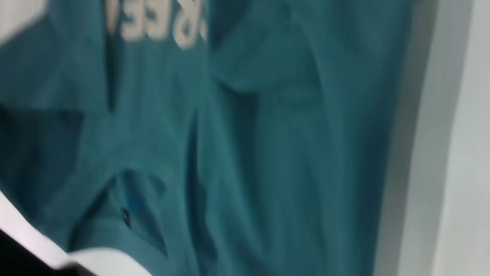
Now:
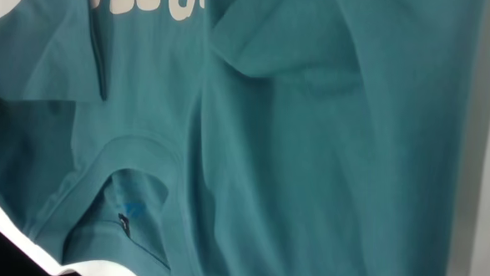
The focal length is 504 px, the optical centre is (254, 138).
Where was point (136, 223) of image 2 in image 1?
[136, 216]
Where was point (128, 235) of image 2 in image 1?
[129, 226]
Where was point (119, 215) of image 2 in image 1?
[121, 209]
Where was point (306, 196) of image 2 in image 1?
[281, 186]
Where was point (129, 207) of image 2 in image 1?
[131, 202]
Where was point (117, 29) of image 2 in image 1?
[127, 53]
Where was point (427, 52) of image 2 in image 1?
[370, 77]
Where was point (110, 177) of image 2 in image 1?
[114, 177]
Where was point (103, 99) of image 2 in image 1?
[111, 111]
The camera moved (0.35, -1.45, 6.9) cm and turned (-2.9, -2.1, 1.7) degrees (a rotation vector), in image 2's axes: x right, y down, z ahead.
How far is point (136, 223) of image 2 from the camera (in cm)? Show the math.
In image 1: (136, 216)
Lens distortion: small
Corrected for the turn = (136, 216) rotated by (2.9, 2.1, -1.7) degrees = (158, 193)
Parallax in y = 193 - 223 = -30 px
Pixels from centre = 193 - 138 = 55 px
Depth = (focal length × move down - pixels from centre × move ahead) / parallax = (504 × (-1.45) - 55 × 6.9) / (-30) = (-730.8 - 379.5) / (-30) = -1110.3 / (-30) = 37.0 cm
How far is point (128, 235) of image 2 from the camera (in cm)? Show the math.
In image 1: (129, 226)
Lens distortion: small
Corrected for the turn = (129, 226) rotated by (2.9, 2.1, -1.7) degrees = (152, 203)
Parallax in y = 203 - 235 = -32 px
Pixels from centre = 203 - 138 = 65 px
Depth = (focal length × move down - pixels from centre × move ahead) / parallax = (504 × (-1.45) - 65 × 6.9) / (-32) = (-730.8 - 448.5) / (-32) = -1179.3 / (-32) = 36.9 cm
